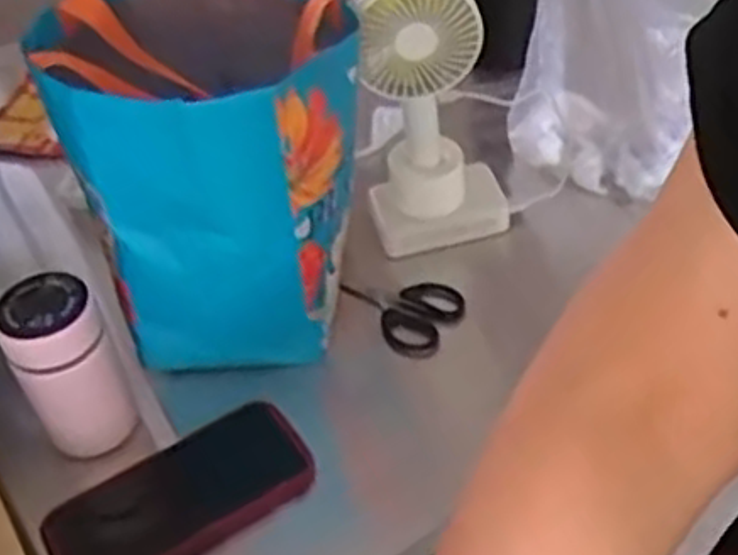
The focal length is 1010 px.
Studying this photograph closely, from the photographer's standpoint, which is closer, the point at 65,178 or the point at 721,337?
the point at 721,337

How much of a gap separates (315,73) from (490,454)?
0.361 meters

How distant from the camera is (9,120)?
3.747ft

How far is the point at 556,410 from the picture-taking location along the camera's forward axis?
37.9 centimetres

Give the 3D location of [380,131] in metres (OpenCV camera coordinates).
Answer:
(0.012, -0.148, 1.017)

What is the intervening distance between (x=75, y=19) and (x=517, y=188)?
1.306ft

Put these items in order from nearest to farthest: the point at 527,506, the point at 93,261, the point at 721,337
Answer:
the point at 721,337
the point at 527,506
the point at 93,261

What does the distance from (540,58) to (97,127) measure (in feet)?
1.401

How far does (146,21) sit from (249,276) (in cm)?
21.6

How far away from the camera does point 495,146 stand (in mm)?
1021

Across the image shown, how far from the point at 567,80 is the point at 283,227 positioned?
33.6 centimetres

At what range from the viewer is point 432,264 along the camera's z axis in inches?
34.54

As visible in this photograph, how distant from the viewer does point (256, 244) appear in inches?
29.25

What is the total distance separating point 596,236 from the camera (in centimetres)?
90.5

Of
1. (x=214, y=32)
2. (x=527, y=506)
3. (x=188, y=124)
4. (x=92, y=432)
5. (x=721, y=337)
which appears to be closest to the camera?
(x=721, y=337)

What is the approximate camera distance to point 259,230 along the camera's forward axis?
735 mm

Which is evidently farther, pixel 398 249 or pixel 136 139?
pixel 398 249

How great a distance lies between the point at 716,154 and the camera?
12.35 inches

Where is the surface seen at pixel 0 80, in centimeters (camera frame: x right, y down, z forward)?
(-40.9, -22.3, 118.0)

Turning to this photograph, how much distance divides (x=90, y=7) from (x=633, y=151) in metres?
0.470

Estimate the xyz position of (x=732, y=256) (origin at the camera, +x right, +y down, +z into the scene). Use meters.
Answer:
(0.118, -0.007, 0.320)

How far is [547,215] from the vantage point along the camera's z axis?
0.897 meters

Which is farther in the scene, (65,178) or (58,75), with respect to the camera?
(65,178)
